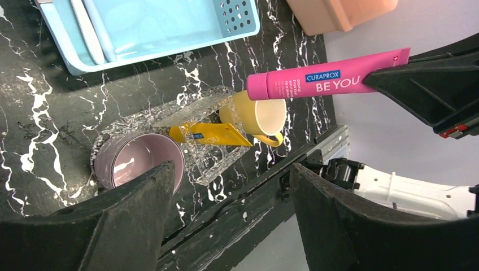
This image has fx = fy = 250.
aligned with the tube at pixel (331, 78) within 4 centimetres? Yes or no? No
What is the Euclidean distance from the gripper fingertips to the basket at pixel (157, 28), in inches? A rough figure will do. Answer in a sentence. The basket at pixel (157, 28) is located 12 inches from the end effector's fingertips.
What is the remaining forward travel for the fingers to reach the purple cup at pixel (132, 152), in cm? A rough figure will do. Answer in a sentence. Counting only the direction the gripper points, the purple cup at pixel (132, 152) is ahead of the jaw tips by 12 centimetres.
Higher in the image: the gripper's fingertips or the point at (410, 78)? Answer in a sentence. The point at (410, 78) is higher in the image.
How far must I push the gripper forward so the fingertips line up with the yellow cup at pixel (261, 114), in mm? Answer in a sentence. Only counting the approach direction, the yellow cup at pixel (261, 114) is forward of the fingertip plane by 212 millimetres.
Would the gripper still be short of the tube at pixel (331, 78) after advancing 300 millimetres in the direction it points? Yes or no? No
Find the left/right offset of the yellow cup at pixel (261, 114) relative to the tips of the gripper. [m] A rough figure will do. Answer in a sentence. The left/right displacement of the yellow cup at pixel (261, 114) relative to the tool tip is 0.05 metres right.
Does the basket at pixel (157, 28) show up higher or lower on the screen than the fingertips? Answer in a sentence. The basket at pixel (157, 28) is higher in the image.
